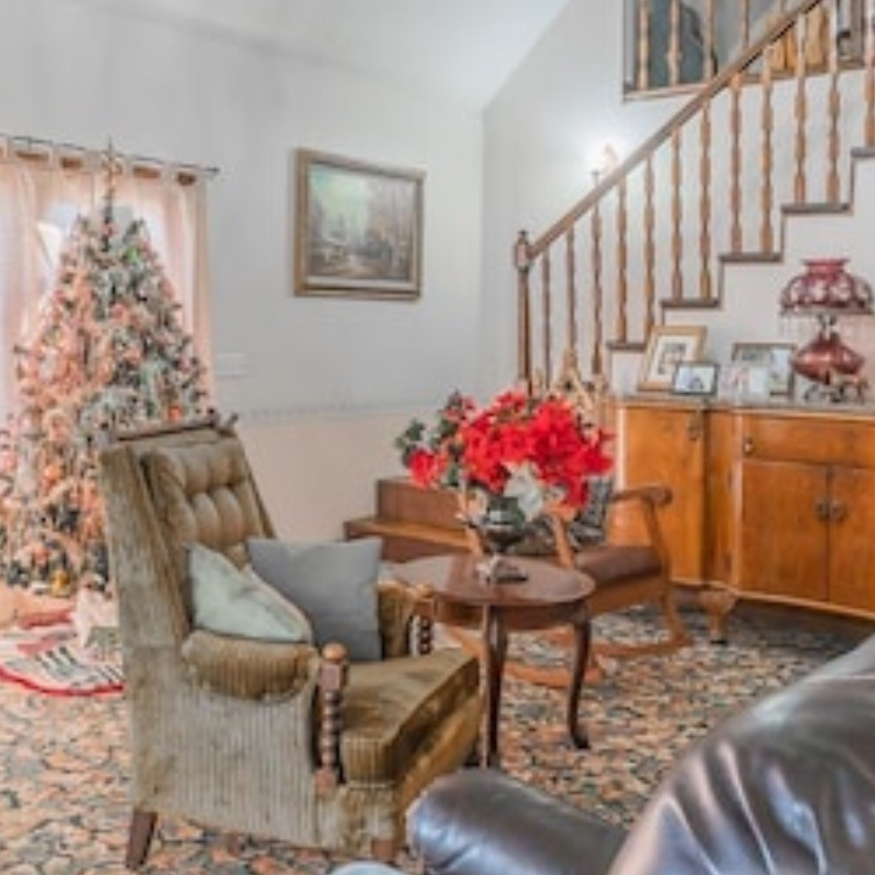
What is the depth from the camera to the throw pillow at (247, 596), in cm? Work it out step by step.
Opposite edges: (190, 604), (311, 626)
Physical size across the line of sight ≈ 29.4 cm
Apparent size = √((311 - 190)² + (626 - 604)²) = 123 px
Focal length ≈ 1110 px
Distance = focal length × physical size / apparent size = 1110 × 29.4 / 123 = 265.3 cm
